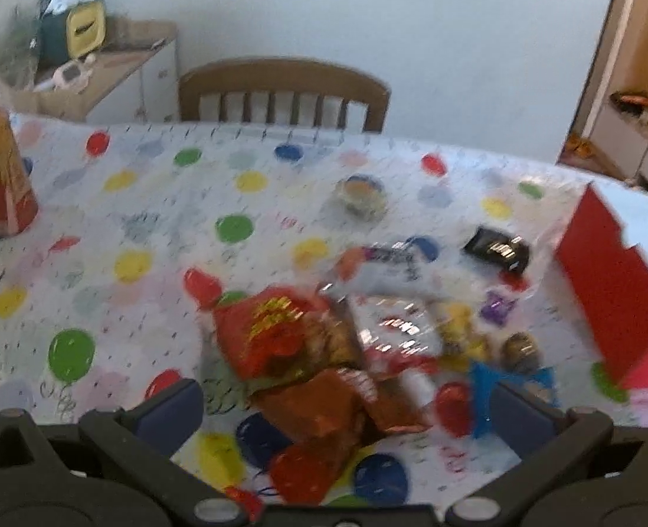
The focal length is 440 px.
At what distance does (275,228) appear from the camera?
0.47 metres

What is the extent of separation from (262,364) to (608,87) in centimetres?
329.4

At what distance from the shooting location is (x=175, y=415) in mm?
117

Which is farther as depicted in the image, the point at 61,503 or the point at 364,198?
the point at 364,198

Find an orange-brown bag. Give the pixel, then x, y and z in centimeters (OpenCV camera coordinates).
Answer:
(335, 402), at (0.7, 8.5, 26.1)

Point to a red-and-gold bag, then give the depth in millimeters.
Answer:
(268,332), 291 millimeters

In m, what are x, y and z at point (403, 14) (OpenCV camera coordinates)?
(0.214, -0.707, 1.089)

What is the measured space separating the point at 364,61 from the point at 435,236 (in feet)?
2.92

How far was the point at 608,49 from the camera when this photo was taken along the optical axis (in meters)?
2.34

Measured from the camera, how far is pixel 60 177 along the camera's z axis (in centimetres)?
52.8

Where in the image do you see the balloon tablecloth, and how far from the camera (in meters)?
(132, 233), 0.449 meters

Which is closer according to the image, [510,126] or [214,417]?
[214,417]

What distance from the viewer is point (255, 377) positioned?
0.28 metres

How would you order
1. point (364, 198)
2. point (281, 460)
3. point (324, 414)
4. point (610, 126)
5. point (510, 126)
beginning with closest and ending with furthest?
point (324, 414) < point (281, 460) < point (364, 198) < point (510, 126) < point (610, 126)

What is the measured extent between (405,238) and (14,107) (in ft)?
2.18

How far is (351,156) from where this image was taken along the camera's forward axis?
24.22 inches

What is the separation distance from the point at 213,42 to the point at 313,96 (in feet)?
1.47

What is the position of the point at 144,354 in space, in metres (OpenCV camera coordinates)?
(-0.147, 0.073, 0.332)

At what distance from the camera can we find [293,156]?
0.60m

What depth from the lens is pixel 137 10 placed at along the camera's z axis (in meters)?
1.05
